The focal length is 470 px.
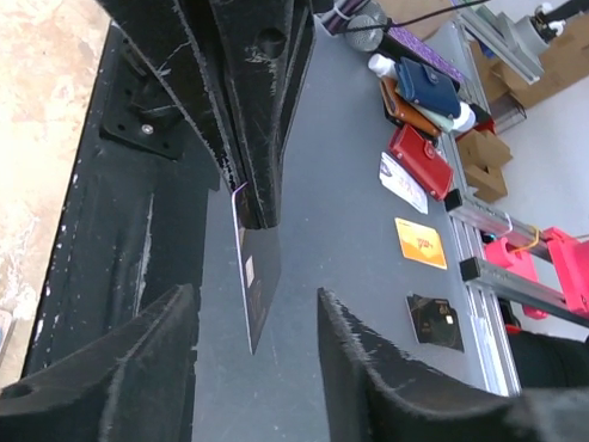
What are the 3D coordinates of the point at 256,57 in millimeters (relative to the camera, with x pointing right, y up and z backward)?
(-10, 44, -124)

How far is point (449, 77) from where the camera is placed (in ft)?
2.599

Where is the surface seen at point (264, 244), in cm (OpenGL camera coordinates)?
(-1.2, -1.0, -19.3)

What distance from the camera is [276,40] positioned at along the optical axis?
0.399 feet

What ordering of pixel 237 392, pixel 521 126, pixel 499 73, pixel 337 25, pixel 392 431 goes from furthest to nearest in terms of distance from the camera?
pixel 521 126 > pixel 499 73 > pixel 337 25 > pixel 237 392 > pixel 392 431

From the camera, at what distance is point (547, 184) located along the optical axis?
2.514 meters

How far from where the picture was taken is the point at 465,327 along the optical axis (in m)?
0.591

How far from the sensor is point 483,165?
8.877 ft

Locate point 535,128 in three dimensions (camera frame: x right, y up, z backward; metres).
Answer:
(1.357, 0.521, -2.647)

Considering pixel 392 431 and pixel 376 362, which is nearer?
pixel 392 431

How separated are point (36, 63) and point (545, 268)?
2.756 feet

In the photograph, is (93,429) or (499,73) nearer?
(93,429)

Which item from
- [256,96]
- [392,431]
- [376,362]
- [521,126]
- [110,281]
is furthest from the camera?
[521,126]

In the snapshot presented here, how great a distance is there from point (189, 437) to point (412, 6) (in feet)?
2.309

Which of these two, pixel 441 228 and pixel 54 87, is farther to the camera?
pixel 441 228

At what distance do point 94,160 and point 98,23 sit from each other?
0.502ft

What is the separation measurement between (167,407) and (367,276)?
1.352 ft

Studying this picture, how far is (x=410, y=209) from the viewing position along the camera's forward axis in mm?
626

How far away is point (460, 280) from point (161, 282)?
17.06 inches

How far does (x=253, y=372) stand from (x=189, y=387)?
0.058 meters

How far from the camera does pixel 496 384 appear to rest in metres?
0.581

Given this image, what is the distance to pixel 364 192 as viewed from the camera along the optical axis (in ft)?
1.884

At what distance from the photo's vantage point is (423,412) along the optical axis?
0.047m
